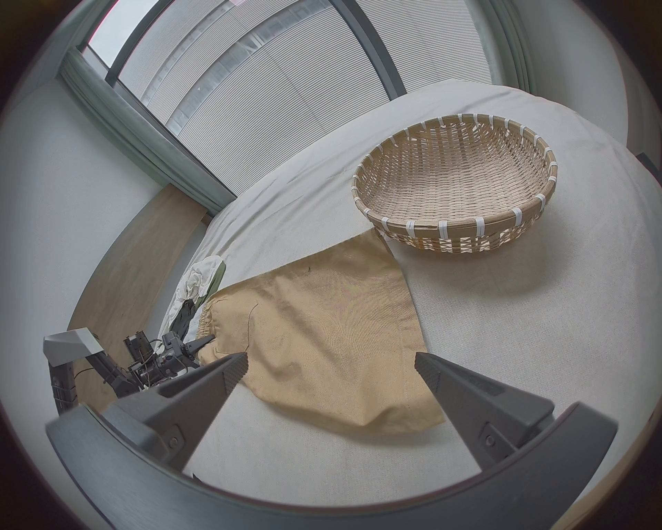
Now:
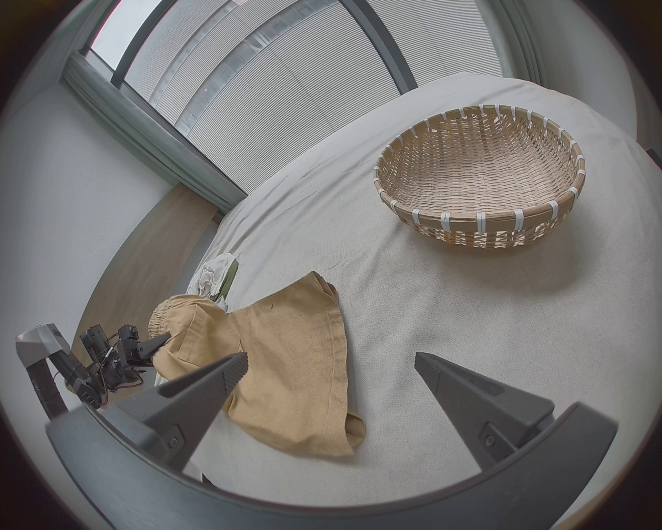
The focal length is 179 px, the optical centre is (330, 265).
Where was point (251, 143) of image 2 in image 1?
[241, 145]
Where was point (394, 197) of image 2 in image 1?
[371, 204]
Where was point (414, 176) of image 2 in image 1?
[393, 183]
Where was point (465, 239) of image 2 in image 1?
[432, 245]
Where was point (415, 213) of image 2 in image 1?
[384, 221]
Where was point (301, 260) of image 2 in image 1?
[286, 263]
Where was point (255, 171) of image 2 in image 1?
[245, 172]
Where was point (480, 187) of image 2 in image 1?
[456, 194]
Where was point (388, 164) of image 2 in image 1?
[367, 172]
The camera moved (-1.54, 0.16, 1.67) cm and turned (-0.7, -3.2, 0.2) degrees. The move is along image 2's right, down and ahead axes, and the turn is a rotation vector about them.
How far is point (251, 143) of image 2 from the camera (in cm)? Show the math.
Same point in image 1: (241, 145)
Lens distortion: too large to triangulate
Depth by eye ≈ 102.3 cm
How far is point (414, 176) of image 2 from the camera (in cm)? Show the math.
Same point in image 1: (393, 183)
Lens distortion: too large to triangulate
Depth by eye ≈ 27.6 cm
